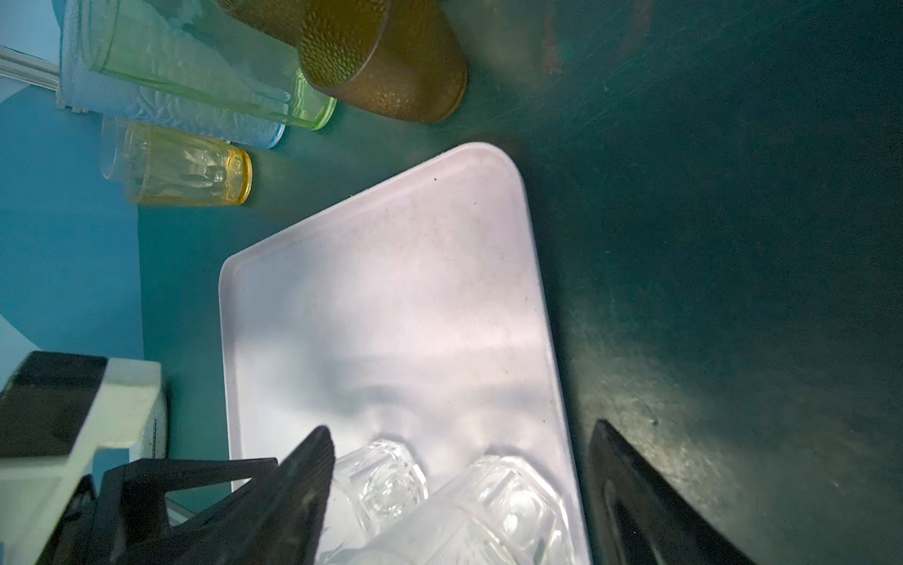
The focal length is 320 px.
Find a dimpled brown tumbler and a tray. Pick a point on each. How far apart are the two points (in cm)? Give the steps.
Dimpled brown tumbler: at (381, 55), depth ≈ 14.3 cm
Tray: at (384, 316), depth ≈ 23.9 cm
Difference in the image plane ≈ 12.7 cm
Depth difference = 23.9 - 14.3 = 9.6 cm
Distance = √(difference in the image plane² + depth difference²) = √(12.7² + 9.6²) = 15.9 cm
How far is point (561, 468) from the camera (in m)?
0.17
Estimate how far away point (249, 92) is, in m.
0.23
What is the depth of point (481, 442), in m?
0.19
